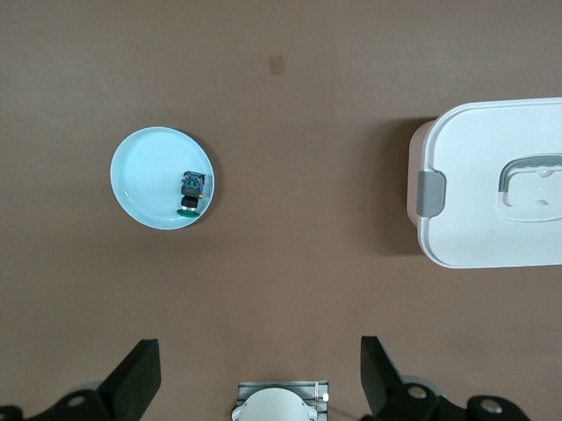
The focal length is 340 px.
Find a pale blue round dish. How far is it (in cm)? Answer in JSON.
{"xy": [151, 161], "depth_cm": 60.9}
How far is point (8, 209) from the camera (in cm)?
63.5
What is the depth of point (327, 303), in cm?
68.5
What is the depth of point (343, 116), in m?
0.59
